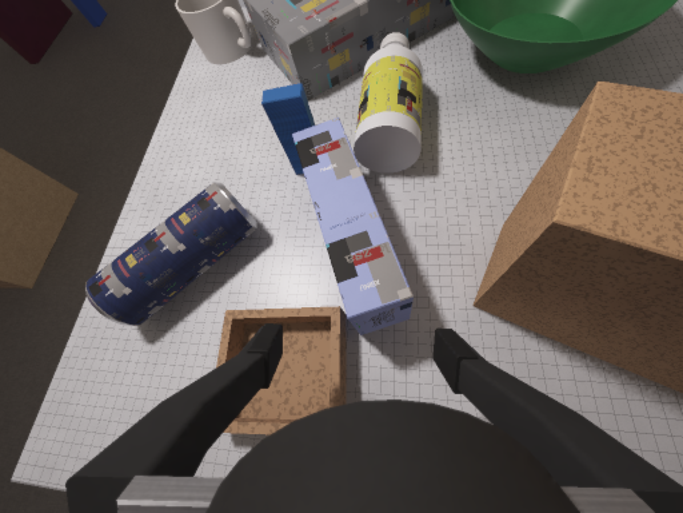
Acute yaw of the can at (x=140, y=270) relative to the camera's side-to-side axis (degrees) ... 41
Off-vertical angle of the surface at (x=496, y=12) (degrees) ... 46
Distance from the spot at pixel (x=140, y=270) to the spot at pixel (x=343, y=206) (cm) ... 16.4
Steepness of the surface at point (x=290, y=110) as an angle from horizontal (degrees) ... 90
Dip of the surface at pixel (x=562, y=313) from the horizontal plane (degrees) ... 90
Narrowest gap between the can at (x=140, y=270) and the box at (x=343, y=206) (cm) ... 5.7
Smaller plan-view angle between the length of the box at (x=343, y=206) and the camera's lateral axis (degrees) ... 74
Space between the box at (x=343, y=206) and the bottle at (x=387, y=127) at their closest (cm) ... 0.5
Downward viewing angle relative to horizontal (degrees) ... 65
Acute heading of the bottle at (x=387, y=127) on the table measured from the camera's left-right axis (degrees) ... 83
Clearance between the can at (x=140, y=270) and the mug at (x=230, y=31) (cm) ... 22.4
